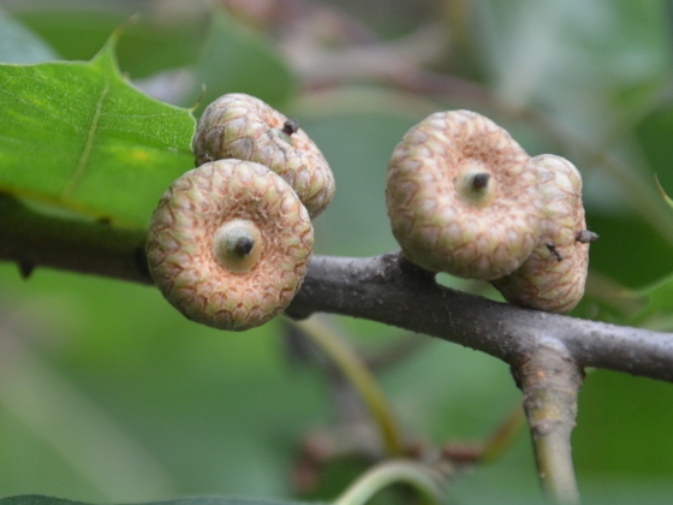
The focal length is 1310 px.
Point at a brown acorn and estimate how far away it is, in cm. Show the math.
Position in the image: (228, 244)
Endpoints: (221, 328), (238, 160)
Apparent span = √((238 − 221)² + (328 − 160)²) = 169 px
Actual span ≈ 1.2 cm
Distance from the camera = focal length × actual span ÷ apparent span = 1310 × 1.2 ÷ 169 = 9.3 cm
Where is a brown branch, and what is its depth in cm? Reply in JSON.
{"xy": [552, 415], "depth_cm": 9.5}
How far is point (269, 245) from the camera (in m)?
0.10
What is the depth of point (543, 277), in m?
0.10
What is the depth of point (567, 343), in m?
0.10
